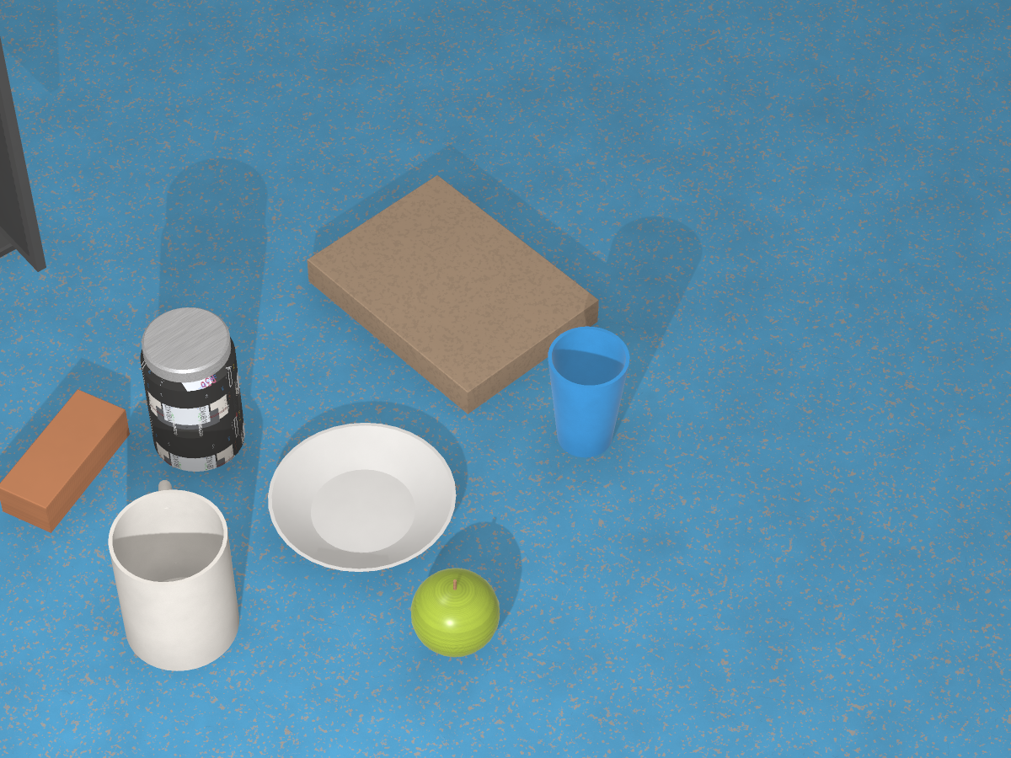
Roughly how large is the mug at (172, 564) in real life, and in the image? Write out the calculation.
Physical span ≈ 14.2 cm
Edge pixels: (158, 489), (193, 668)
Span in the image = √((193 − 158)² + (668 − 489)²) = 182 px
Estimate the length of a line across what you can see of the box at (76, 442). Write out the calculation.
Physical span ≈ 12.0 cm
Edge pixels: (18, 517), (109, 402)
Span in the image = √((109 − 18)² + (517 − 402)²) = 147 px
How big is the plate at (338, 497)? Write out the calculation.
Physical span ≈ 14.9 cm
Edge pixels: (268, 497), (455, 497)
Span in the image = 455 − 268 = 187 px
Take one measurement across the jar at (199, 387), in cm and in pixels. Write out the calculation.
Physical span ≈ 7.3 cm
Edge pixels: (147, 396), (238, 381)
Span in the image = √((238 − 147)² + (396 − 381)²) = 92 px
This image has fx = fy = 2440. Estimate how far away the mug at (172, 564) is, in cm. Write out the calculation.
Depth = focal length × physical span / span in the image = 2440 × 14.2 / 182 = 190.4 cm
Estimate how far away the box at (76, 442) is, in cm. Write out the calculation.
Depth = focal length × physical span / span in the image = 2440 × 12.0 / 147 = 199.2 cm
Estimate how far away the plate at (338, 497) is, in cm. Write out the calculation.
Depth = focal length × physical span / span in the image = 2440 × 14.9 / 187 = 194.4 cm
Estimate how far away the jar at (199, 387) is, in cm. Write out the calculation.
Depth = focal length × physical span / span in the image = 2440 × 7.3 / 92 = 193.6 cm
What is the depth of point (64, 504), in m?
1.950
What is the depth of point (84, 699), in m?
1.847
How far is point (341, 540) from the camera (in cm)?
194.1
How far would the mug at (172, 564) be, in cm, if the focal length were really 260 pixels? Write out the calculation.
Depth = focal length × physical span / span in the image = 260 × 14.2 / 182 = 20.3 cm
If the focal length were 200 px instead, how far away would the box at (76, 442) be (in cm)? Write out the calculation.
Depth = focal length × physical span / span in the image = 200 × 12.0 / 147 = 16.3 cm
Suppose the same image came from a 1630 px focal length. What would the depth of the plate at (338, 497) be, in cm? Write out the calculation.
Depth = focal length × physical span / span in the image = 1630 × 14.9 / 187 = 129.9 cm
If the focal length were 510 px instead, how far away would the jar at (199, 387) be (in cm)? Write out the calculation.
Depth = focal length × physical span / span in the image = 510 × 7.3 / 92 = 40.5 cm
